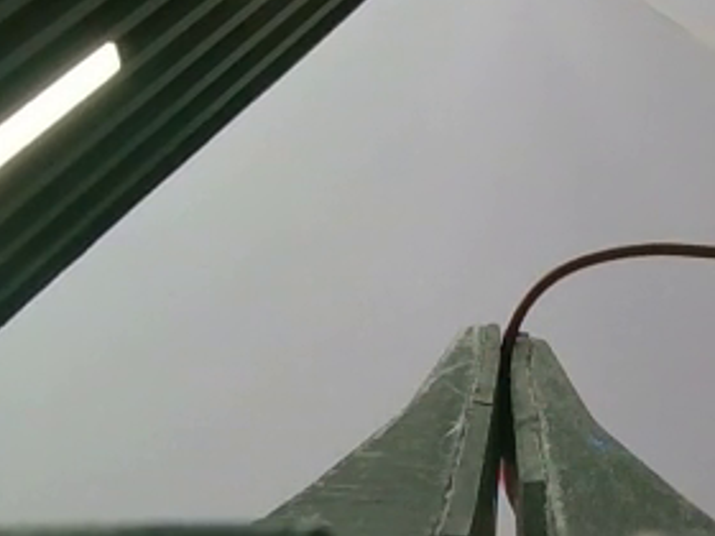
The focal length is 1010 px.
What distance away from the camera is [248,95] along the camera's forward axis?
3.022 meters

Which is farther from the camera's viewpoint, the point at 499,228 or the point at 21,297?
the point at 21,297

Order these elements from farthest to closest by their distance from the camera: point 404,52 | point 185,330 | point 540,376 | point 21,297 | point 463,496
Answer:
point 21,297
point 404,52
point 185,330
point 540,376
point 463,496

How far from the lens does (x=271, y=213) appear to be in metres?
0.787

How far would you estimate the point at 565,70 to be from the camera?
0.867 metres

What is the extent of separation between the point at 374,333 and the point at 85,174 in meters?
2.023

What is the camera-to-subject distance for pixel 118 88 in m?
2.524

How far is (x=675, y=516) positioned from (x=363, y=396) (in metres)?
0.650

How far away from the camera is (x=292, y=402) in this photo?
0.721m

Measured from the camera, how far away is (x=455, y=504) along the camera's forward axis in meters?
0.083

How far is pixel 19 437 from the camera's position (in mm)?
702

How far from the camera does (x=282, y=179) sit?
2.625ft

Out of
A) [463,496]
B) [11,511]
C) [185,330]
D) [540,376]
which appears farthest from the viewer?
[185,330]

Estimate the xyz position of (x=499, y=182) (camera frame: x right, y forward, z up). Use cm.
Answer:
(11.6, 80.9, 7.0)

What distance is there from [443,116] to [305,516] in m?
0.772

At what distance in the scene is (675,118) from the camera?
33.49 inches

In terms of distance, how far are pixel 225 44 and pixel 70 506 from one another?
221.7 centimetres

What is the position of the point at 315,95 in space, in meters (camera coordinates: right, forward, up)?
(-0.033, 0.838, 0.142)

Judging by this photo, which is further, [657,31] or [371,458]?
[657,31]

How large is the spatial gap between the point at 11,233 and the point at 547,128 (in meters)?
1.961

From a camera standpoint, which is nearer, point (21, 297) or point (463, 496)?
point (463, 496)

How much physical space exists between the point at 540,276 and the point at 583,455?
2.265 feet

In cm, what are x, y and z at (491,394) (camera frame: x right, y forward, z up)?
(1.5, 11.4, -1.4)
